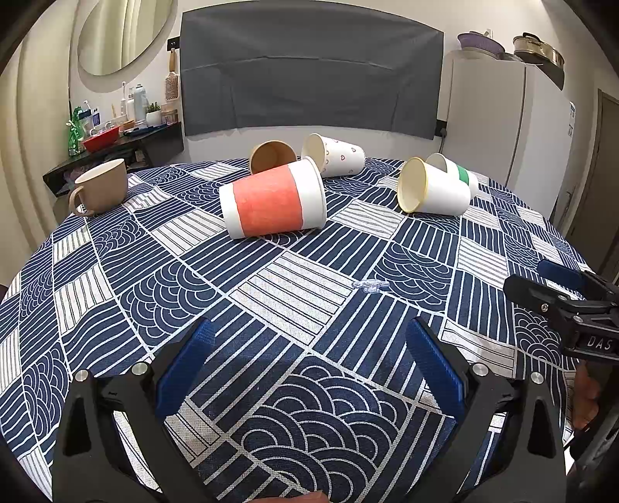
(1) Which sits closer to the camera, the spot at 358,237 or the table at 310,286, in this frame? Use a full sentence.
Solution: Of the spot at 358,237 and the table at 310,286, the camera is closer to the table at 310,286.
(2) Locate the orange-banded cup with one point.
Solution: 271,203
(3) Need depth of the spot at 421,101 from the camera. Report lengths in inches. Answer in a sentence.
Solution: The camera's distance to the spot at 421,101 comes out to 33.7 inches.
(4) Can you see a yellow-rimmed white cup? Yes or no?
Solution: yes
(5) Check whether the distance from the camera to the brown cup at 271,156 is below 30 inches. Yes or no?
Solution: yes
